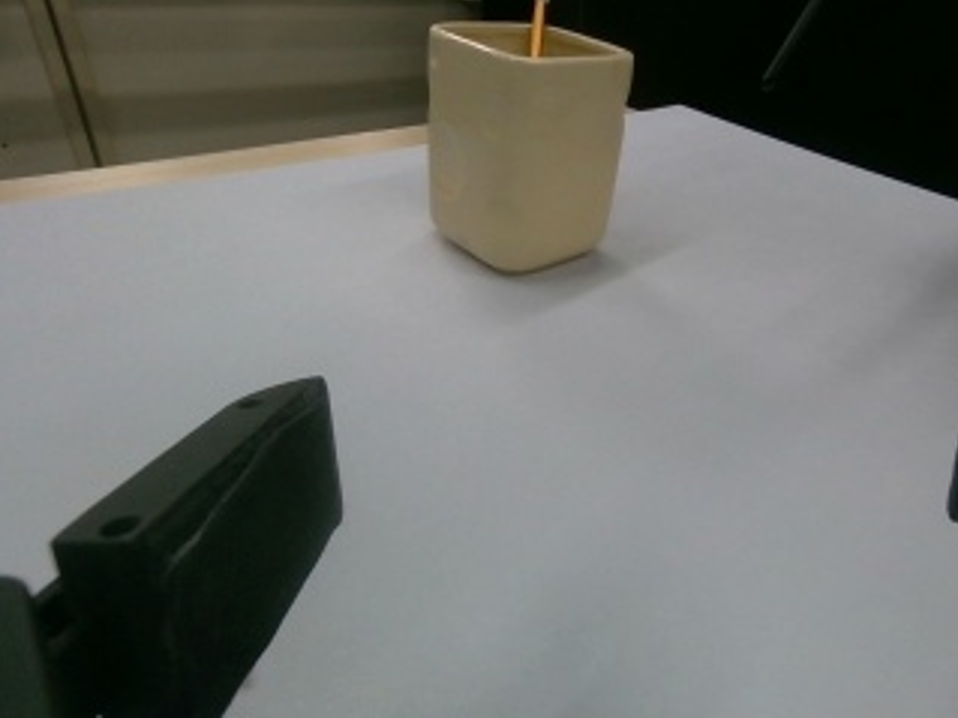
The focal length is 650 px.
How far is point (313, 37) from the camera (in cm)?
146.7
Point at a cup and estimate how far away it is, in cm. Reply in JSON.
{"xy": [524, 109], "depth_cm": 29.1}
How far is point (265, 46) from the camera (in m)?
1.400
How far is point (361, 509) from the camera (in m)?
0.207
